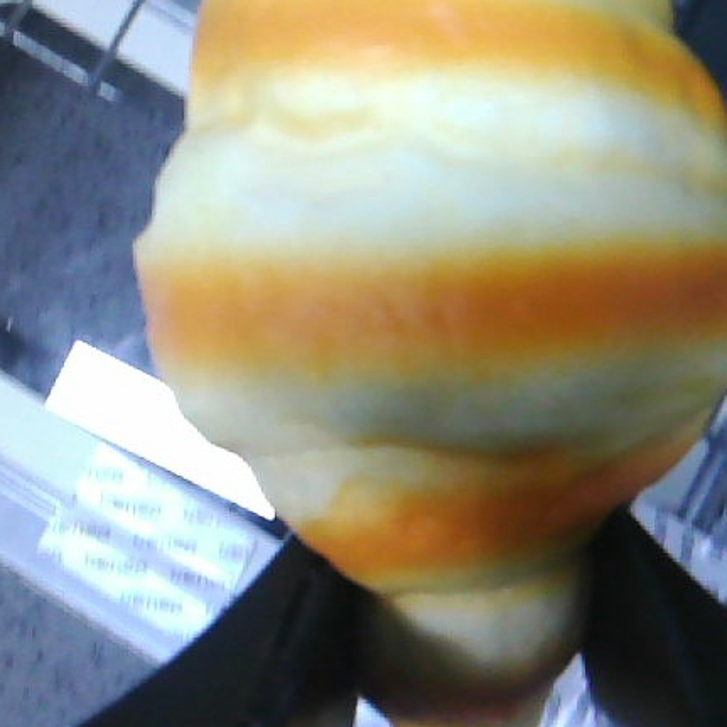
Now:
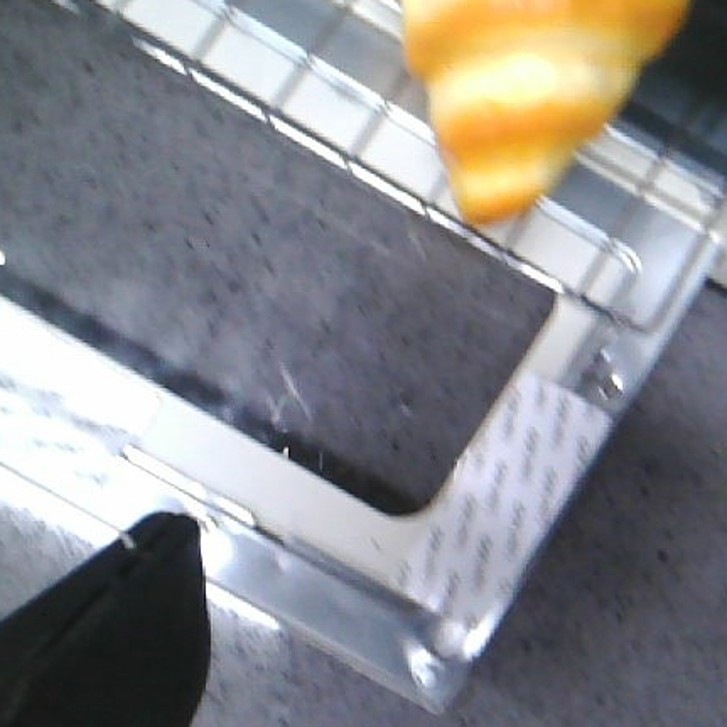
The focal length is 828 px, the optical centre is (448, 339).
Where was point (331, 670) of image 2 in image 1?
out of view
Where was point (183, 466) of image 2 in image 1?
hidden
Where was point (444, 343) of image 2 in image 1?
hidden
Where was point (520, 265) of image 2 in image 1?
hidden
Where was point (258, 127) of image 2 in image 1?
hidden
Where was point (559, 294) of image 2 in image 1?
hidden
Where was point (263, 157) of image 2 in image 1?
hidden
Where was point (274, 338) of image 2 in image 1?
hidden
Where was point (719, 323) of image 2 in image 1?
out of view
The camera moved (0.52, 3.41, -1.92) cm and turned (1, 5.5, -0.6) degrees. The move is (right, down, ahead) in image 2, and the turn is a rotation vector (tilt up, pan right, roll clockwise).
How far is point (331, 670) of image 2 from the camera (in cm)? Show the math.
Same point in image 1: out of view, so can't triangulate
Depth ≈ 26.2 cm
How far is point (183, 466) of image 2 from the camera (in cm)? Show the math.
Same point in image 1: hidden, so can't triangulate
Depth ≈ 23.0 cm
